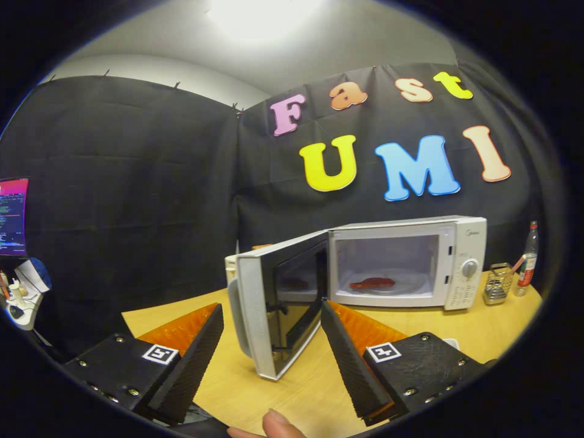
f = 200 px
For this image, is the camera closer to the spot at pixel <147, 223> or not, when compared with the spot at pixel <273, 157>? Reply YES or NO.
YES
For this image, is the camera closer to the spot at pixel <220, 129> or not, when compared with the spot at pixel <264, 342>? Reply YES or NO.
NO
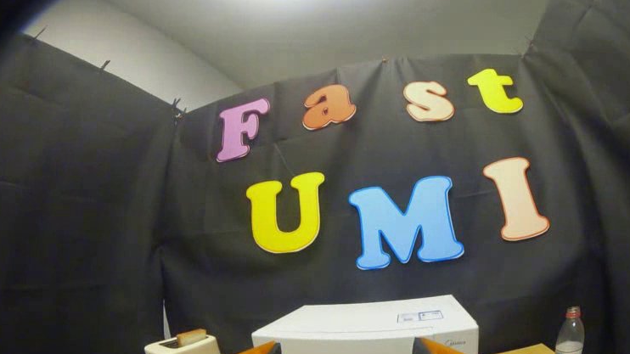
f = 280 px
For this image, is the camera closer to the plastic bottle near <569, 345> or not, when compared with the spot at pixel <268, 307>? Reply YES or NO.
YES
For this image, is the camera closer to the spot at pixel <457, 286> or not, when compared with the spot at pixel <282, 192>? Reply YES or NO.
YES
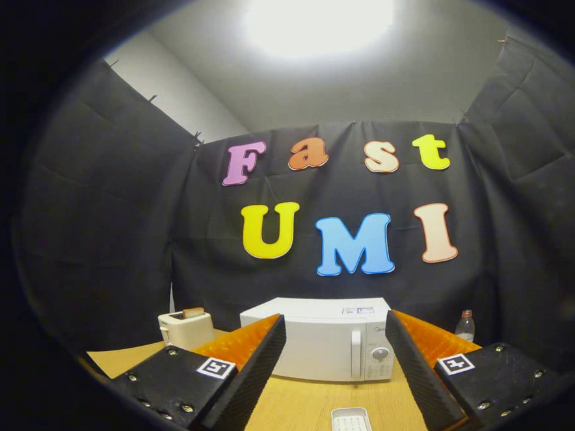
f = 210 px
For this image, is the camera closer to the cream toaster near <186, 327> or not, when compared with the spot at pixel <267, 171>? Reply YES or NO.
YES
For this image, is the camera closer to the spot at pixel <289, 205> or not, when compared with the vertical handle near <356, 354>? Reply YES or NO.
NO
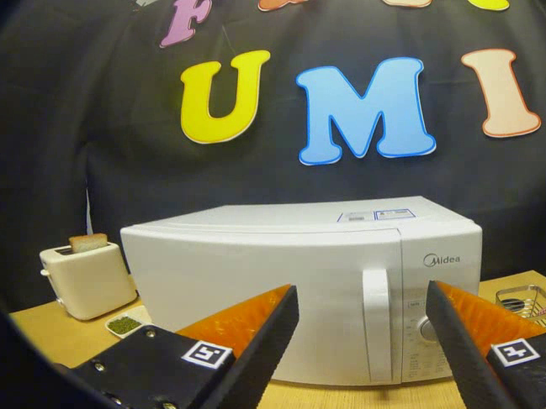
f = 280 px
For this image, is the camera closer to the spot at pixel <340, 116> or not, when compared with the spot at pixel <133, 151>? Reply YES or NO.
YES
